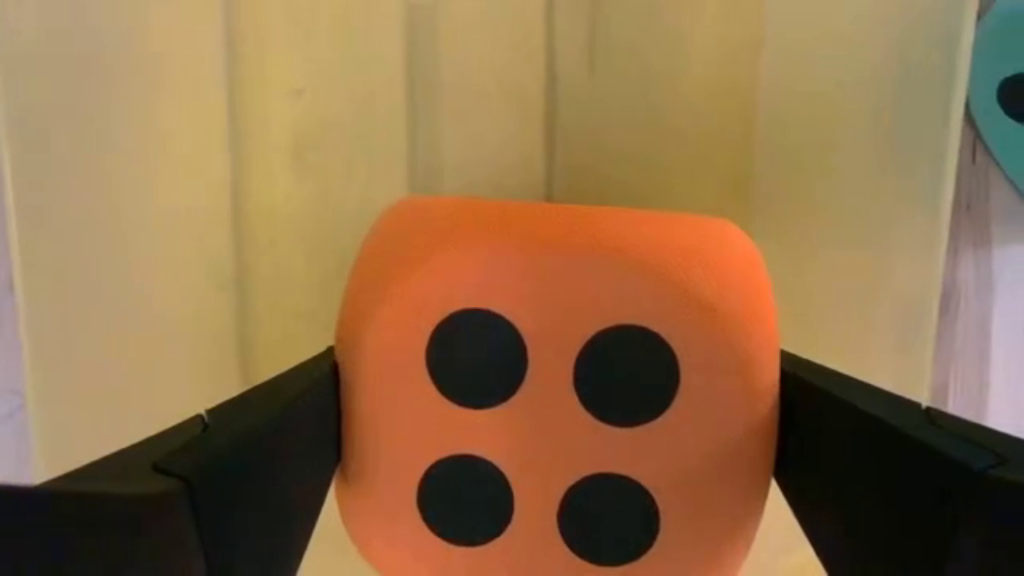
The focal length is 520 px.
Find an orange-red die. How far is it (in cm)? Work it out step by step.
Position in the image: (560, 333)
Endpoints: (342, 386), (776, 390)
Span in pixels = sqrt((776 - 342)**2 + (390 - 386)**2) = 434 px
Physical span ~ 7.4 cm
Depth = focal length * physical span / span in pixels = 520 * 7.4 / 434 = 8.9 cm
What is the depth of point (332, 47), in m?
0.163
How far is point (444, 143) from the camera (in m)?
0.166
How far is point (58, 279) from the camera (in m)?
0.177
